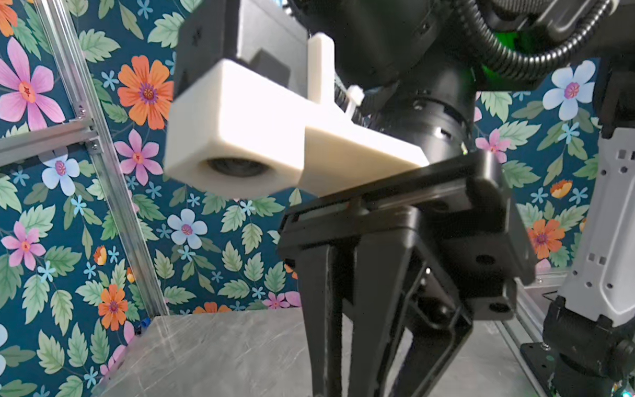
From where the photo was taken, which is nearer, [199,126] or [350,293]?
[199,126]

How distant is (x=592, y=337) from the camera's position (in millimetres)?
403

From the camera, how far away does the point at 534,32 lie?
0.18 metres

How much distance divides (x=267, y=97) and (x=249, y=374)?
0.58m

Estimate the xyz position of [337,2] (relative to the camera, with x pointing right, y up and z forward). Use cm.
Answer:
(0.8, 7.7, 16.2)

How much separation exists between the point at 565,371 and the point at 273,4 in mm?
553

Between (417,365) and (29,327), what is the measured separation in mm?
616

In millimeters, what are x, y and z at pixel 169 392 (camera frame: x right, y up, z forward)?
(-254, -309, 556)

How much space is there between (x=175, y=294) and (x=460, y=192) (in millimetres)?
834

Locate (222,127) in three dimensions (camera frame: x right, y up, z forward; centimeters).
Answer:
(-2.3, 1.6, 8.8)

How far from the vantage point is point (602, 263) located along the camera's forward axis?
390 mm

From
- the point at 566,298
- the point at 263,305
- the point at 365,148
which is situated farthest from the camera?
the point at 263,305

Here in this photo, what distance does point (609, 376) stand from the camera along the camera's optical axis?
0.41 metres

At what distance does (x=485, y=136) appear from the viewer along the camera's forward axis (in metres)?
0.69

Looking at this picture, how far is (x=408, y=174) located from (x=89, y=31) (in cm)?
73.9

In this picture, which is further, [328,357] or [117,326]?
[117,326]

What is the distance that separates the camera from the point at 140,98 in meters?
0.69

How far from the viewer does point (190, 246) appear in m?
0.78

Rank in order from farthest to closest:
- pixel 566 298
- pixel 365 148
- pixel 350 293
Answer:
1. pixel 566 298
2. pixel 350 293
3. pixel 365 148

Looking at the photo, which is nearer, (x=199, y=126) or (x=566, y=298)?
(x=199, y=126)

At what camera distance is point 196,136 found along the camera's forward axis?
9.3cm

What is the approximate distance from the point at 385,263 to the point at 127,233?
766 mm

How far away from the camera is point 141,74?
678mm
